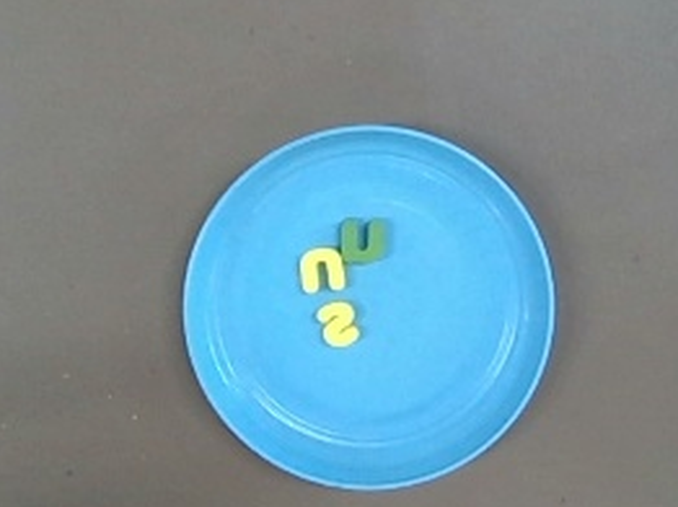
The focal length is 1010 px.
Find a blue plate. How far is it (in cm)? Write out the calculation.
Position in the image: (394, 407)
Endpoints: (185, 307), (552, 307)
Apparent size = 552 - 185 = 367 px
True size ~ 19.8 cm
Depth = focal length * true size / apparent size = 1010 * 19.8 / 367 = 54.5 cm
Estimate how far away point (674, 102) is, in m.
0.543
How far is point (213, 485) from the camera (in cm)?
57.7
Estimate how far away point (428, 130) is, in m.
0.549
